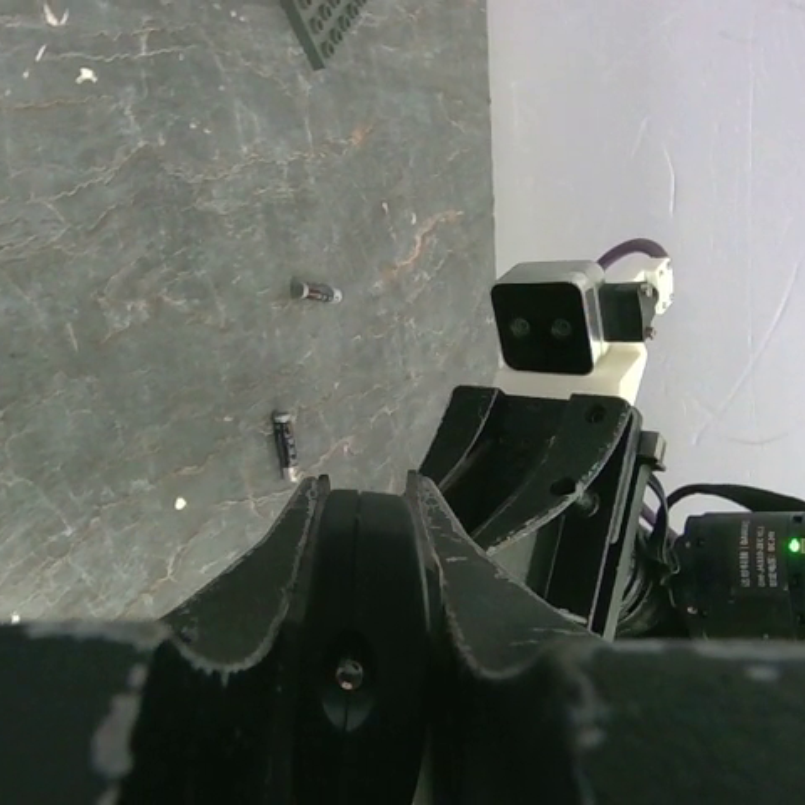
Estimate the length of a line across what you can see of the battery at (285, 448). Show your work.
Actual size ≈ 4.5 cm
Opposite edges: (282, 411), (289, 482)
Size in the image = √((289 − 282)² + (482 − 411)²) = 71 px
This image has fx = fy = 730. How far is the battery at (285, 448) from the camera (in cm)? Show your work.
Depth = focal length × actual size ÷ size in the image = 730 × 4.5 ÷ 71 = 46.3 cm
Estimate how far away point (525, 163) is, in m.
0.78
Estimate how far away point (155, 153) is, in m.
0.35
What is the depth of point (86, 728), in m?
0.03
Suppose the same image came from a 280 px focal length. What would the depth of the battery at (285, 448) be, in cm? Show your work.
Depth = focal length × actual size ÷ size in the image = 280 × 4.5 ÷ 71 = 17.7 cm
